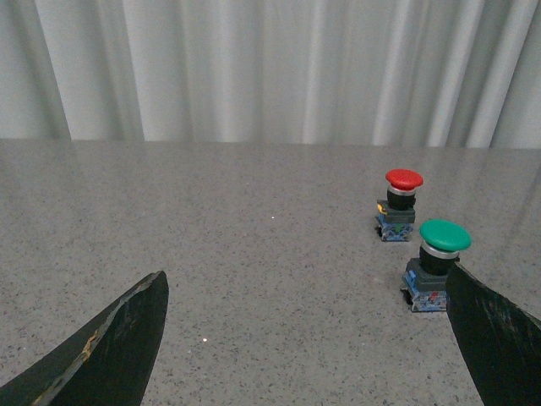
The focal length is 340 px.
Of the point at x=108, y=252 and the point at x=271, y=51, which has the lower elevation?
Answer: The point at x=108, y=252
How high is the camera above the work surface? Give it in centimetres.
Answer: 22.3 cm
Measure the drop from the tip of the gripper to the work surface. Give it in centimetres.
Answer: 15.4 cm
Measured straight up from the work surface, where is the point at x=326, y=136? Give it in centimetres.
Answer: 1.6 cm
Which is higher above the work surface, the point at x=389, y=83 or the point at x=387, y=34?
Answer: The point at x=387, y=34
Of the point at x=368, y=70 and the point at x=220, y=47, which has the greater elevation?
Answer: The point at x=220, y=47
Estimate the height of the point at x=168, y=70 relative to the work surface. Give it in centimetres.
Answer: 13.3 cm
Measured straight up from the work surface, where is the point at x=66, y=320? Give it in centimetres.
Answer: 0.0 cm
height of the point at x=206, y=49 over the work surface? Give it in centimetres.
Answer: 16.9 cm
